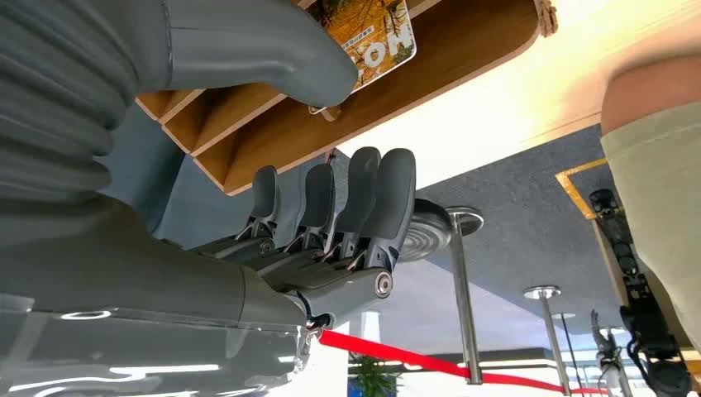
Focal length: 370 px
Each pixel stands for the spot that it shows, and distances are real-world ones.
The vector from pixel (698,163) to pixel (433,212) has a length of 37.5 centimeters.
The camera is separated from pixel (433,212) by 55.0 centimeters.
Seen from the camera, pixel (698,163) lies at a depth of 18.0 centimeters.
